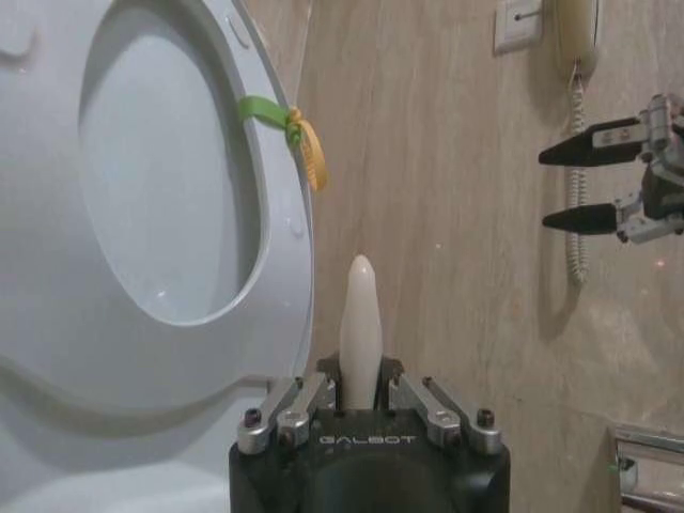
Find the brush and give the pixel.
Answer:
(360, 322)

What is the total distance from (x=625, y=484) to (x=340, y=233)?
0.623m

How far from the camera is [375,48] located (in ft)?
3.054

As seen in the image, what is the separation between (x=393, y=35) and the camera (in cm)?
90.6

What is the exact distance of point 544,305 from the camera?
605mm

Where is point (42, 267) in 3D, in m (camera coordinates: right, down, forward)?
(-0.210, 0.003, 0.241)

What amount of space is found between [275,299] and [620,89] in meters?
0.661

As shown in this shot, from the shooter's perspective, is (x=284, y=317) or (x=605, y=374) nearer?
(x=284, y=317)

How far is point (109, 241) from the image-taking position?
0.336m

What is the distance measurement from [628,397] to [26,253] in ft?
2.387

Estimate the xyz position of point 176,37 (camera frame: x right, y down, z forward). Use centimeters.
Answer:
(-21.2, -21.3, 44.1)

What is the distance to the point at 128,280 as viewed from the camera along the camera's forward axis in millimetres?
346

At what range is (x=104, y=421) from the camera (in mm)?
301

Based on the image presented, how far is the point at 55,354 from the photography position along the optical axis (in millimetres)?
250

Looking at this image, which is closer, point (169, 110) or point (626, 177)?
point (169, 110)

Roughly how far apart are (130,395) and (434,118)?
71.4 cm

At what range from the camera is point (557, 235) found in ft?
2.019

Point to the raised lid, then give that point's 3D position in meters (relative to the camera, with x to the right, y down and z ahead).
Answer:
(268,161), at (-0.100, -0.099, 0.463)

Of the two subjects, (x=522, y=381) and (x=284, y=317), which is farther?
(x=522, y=381)
